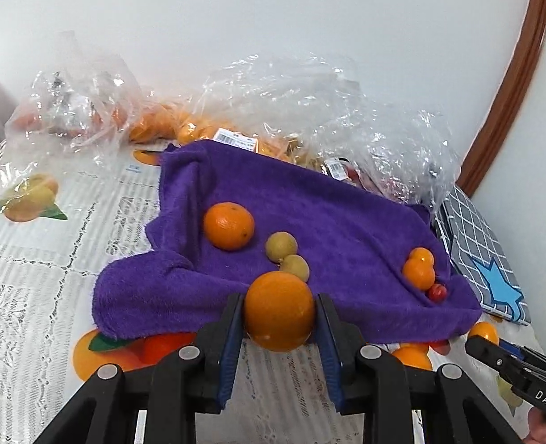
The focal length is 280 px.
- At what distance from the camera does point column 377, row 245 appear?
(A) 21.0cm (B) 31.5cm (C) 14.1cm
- B
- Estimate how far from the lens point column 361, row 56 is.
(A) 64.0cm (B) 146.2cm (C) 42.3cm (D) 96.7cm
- C
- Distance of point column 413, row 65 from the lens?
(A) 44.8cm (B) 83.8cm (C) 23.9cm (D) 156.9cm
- A
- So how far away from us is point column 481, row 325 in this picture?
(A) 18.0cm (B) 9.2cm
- A
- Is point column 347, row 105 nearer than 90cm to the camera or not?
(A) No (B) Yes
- B
